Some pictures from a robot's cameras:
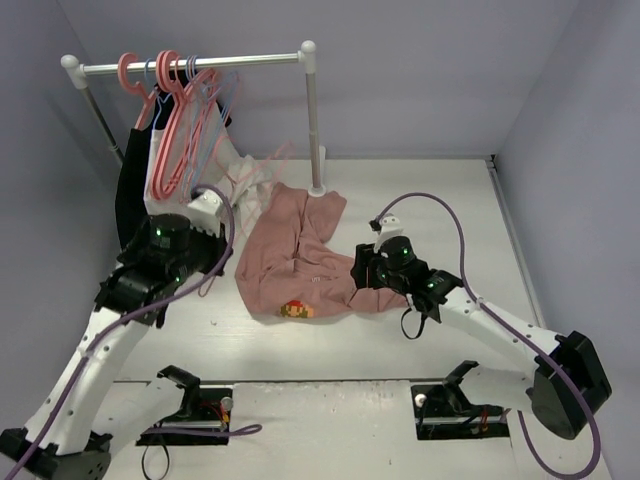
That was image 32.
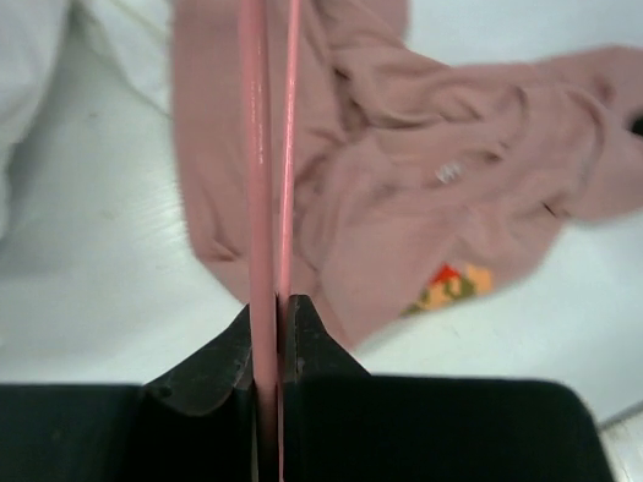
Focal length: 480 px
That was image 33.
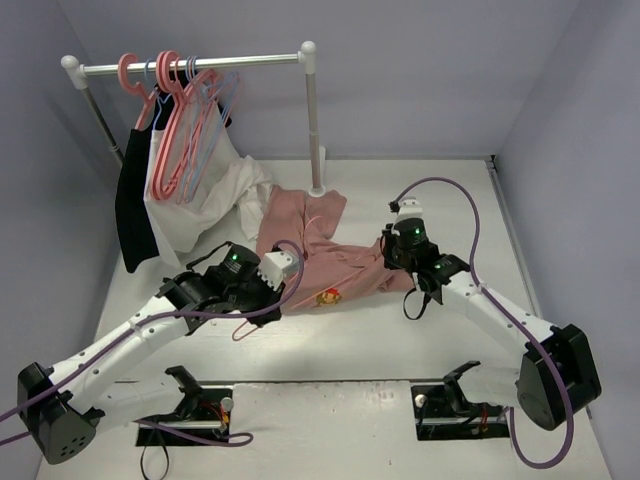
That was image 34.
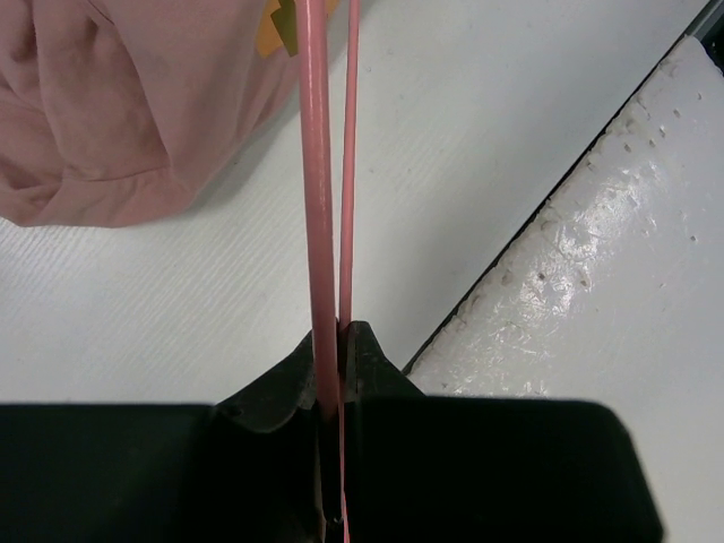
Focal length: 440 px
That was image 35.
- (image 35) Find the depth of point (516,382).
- Point (516,382) sits about 33.3 cm away.
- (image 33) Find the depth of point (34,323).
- About 37.1 cm from the camera.
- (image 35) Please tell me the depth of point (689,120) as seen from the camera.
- 32.0 cm.
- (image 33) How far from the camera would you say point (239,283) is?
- 37.4 cm from the camera.
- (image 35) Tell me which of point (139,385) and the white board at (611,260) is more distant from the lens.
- The white board at (611,260) sits farther back.
